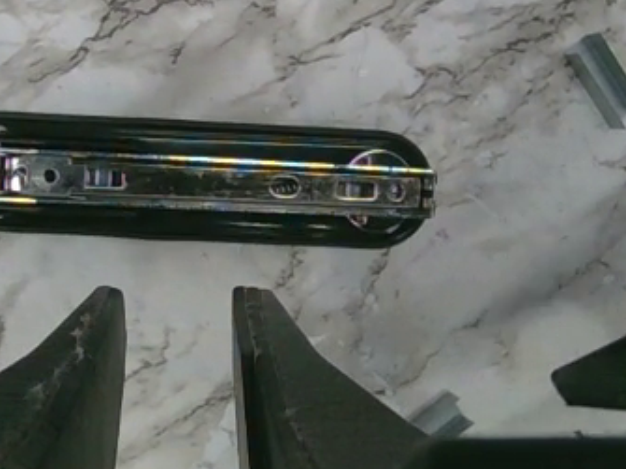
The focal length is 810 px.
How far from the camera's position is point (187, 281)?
0.27 metres

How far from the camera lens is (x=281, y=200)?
0.830 feet

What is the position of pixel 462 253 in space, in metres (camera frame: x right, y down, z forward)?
(0.055, 0.007, 0.310)

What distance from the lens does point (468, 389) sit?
0.32m

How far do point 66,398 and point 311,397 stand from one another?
0.03 m

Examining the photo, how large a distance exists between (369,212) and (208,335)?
0.07m

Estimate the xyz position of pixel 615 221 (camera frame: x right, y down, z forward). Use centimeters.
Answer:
(11.8, -0.6, 33.2)

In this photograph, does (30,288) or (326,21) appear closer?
(30,288)

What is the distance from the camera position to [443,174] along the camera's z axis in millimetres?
303

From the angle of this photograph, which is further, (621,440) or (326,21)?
(326,21)

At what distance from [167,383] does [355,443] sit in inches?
8.16

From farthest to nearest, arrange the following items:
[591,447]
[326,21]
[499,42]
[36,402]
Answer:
[499,42] → [326,21] → [36,402] → [591,447]

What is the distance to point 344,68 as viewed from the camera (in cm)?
28.4

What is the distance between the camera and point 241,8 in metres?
0.27

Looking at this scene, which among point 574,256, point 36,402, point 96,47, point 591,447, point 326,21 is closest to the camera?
point 591,447

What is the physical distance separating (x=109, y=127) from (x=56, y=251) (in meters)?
0.04

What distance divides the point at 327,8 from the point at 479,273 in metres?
0.11

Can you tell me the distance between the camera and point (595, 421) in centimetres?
34.1

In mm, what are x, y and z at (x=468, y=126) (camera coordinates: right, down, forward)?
(56, -40, 304)

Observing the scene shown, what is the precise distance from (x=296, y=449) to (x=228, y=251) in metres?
0.20

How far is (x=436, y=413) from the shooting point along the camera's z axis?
1.032 feet

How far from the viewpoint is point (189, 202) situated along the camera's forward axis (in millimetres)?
243

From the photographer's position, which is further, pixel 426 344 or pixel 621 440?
pixel 426 344
